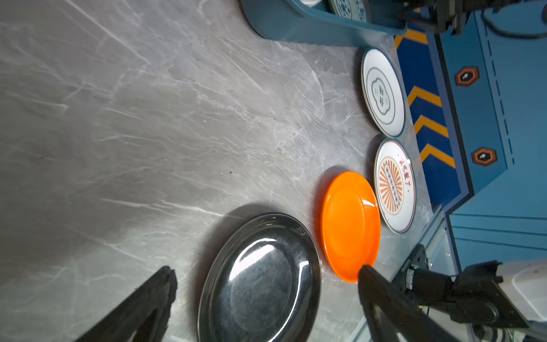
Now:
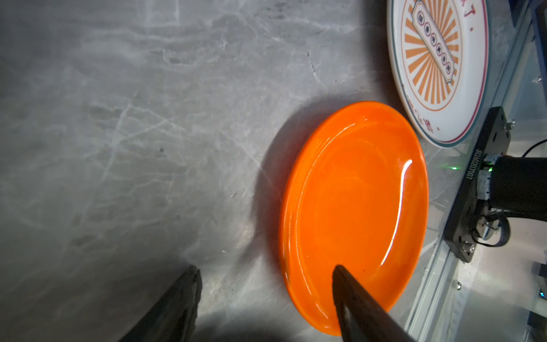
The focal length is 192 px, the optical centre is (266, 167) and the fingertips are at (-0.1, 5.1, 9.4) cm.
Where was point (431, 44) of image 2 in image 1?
[390, 183]
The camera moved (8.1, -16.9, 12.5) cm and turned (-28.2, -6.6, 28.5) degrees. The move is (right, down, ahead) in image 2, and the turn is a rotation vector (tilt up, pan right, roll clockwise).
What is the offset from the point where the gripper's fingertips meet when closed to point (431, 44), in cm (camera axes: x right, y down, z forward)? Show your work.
Match in image 1: (390, 183)
Lens distortion: small, but non-square pixels can throw off triangulation
Estimated depth ~ 17.9 cm
Right of the camera ~ 15.5 cm
Down from the camera ~ -10.8 cm
From the fingertips = (right, down, depth) - fingertips = (15.5, -10.8, 17.9) - (-0.1, 5.1, 9.4) = (15.6, -15.9, 8.5) cm
Would the fingertips close on that exact spot? no
